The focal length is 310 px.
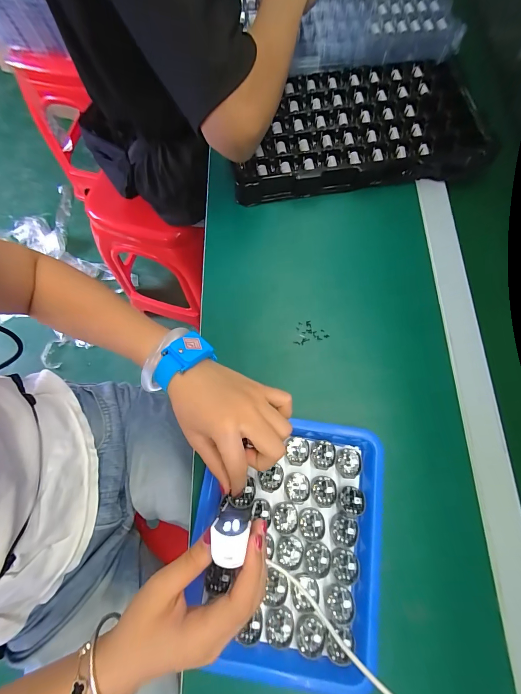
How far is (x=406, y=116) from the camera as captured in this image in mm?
438

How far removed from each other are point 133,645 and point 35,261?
0.318 metres

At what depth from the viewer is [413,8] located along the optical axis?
1.519 feet

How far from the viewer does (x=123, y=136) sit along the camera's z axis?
1.728 ft

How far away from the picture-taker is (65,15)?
14.50 inches

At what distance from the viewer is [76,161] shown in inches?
48.44

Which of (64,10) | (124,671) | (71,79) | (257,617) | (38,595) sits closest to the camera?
(124,671)

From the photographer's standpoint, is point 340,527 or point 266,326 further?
point 266,326

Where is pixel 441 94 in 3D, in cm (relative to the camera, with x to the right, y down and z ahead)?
(26.2, -36.6, 44.7)

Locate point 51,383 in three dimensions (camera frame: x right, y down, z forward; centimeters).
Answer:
(-25.9, 4.6, 38.4)

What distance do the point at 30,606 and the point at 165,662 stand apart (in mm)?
236

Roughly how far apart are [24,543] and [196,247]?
60.3 cm

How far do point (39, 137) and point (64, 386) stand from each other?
1.391m

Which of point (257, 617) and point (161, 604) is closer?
point (161, 604)

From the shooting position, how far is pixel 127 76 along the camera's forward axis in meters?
0.390

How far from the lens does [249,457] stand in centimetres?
26.1

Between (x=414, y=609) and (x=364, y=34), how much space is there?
739 millimetres

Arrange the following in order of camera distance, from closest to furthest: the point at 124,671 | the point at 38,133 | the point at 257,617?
the point at 124,671
the point at 257,617
the point at 38,133

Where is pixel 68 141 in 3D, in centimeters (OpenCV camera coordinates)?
(-63.0, -67.3, 101.2)

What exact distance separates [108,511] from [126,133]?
574 mm

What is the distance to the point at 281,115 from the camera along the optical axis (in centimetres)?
44.9

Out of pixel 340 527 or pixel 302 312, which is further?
pixel 302 312

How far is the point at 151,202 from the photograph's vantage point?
2.163 ft
